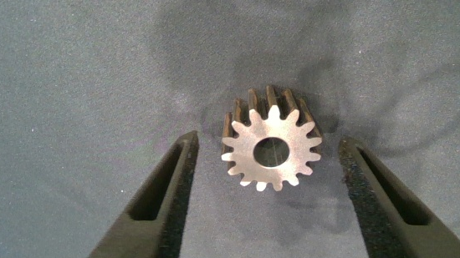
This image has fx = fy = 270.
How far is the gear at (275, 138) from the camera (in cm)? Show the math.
Actual size ≈ 4.0 cm
Edge pixels: (222, 138), (321, 138)
Apparent size = 321 - 222 = 99 px
Depth = focal length · actual size / apparent size = 270 · 4.0 / 99 = 10.9 cm
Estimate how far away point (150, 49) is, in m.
0.12
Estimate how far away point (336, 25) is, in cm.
11.1
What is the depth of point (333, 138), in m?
0.14
